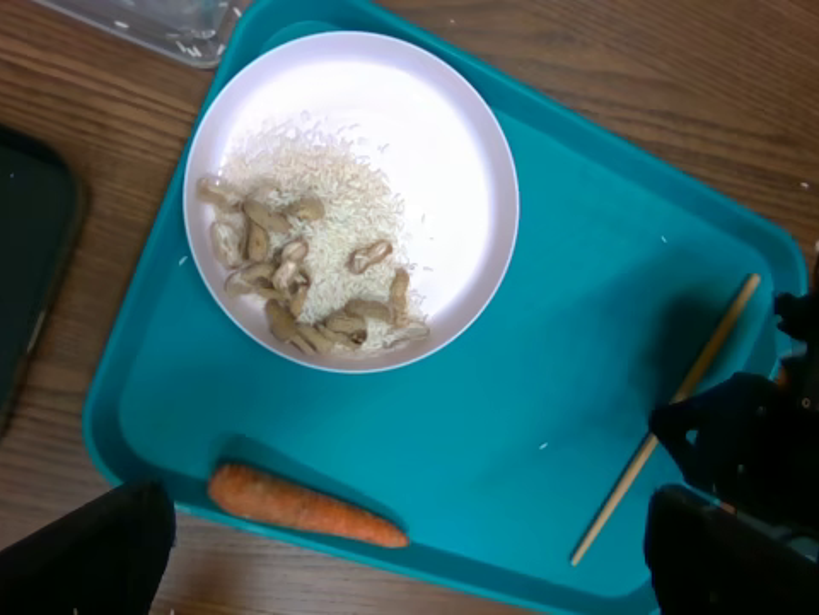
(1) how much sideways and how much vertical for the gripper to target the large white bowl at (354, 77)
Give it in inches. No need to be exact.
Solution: 1 in to the left / 2 in up
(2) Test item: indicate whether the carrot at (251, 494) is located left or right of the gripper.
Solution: Left
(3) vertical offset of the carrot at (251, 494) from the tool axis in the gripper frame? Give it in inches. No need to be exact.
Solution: 6 in down
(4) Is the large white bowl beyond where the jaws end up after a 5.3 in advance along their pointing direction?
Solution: Yes
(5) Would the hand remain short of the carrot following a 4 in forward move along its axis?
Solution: Yes
